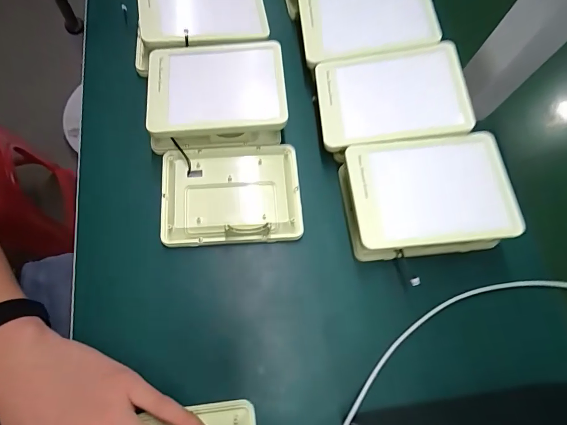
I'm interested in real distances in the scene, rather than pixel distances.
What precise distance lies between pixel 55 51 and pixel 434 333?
37.74 inches

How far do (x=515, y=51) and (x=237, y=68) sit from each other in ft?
0.830

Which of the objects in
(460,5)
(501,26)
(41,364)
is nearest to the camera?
(41,364)

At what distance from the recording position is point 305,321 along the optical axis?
32.5 centimetres

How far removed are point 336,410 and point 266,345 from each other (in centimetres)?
7.6

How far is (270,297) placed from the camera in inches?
12.97

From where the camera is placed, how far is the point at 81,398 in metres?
0.254

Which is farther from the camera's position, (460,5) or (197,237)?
(460,5)

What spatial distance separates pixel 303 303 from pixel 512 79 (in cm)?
28.2

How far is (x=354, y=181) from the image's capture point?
0.332m

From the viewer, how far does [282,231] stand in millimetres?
339

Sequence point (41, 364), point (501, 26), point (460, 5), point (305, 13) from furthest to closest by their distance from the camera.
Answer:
point (460, 5) > point (305, 13) > point (501, 26) > point (41, 364)

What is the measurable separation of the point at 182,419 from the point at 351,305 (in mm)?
170

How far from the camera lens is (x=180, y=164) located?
348 mm

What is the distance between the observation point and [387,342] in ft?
1.052

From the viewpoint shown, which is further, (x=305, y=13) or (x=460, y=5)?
(x=460, y=5)

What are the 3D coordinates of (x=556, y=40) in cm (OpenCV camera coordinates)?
(21.8, -13.8, 30.8)

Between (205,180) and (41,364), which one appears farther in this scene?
(205,180)

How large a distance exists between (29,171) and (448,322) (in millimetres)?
1149

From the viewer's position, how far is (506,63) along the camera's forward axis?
32.5 cm

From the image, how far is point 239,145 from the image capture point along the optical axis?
0.367 meters

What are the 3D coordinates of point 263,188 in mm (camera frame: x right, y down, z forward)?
(-20, -24, 348)

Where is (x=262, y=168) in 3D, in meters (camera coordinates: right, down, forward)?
(-0.021, -0.044, 0.353)
